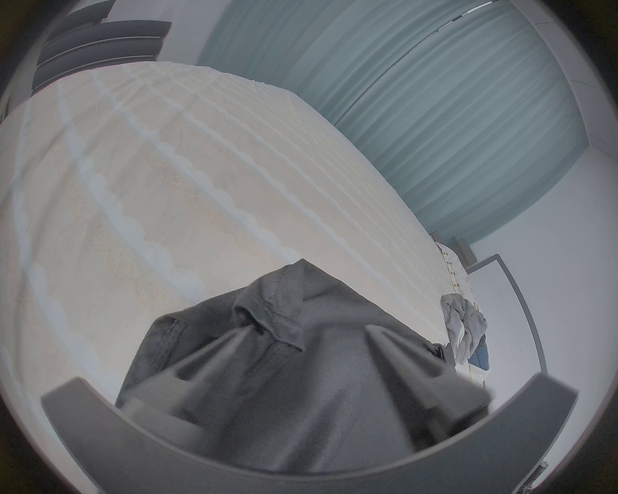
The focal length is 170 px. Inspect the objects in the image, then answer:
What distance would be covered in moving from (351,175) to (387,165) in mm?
1046

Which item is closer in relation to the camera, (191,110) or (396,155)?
(191,110)

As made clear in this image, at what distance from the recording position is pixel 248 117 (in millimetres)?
256

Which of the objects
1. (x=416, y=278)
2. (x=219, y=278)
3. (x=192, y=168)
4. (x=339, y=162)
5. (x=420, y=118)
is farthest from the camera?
(x=420, y=118)

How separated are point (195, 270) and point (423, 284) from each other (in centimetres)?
49.8

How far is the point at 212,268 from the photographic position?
109 mm

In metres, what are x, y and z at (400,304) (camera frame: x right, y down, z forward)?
(0.156, 0.097, 0.254)

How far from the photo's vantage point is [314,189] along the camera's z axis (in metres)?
0.26

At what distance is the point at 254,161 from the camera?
197 mm

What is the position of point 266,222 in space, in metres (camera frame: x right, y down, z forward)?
(-0.041, -0.024, 0.162)

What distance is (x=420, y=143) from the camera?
1.02m

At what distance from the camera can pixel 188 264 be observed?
0.10m

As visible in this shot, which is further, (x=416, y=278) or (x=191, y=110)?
(x=416, y=278)

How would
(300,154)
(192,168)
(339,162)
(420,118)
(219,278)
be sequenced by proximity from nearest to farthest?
1. (219,278)
2. (192,168)
3. (300,154)
4. (339,162)
5. (420,118)

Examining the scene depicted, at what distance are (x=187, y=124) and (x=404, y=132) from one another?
1446 millimetres

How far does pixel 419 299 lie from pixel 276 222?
35.3cm

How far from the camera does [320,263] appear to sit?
0.18 metres

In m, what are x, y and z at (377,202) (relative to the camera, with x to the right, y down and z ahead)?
(0.205, -0.132, 0.467)

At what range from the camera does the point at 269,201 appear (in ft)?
0.58

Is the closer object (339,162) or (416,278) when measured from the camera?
(416,278)

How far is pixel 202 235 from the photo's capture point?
11.4 cm

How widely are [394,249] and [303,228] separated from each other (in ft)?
0.89

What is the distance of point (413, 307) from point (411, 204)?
1.38 meters
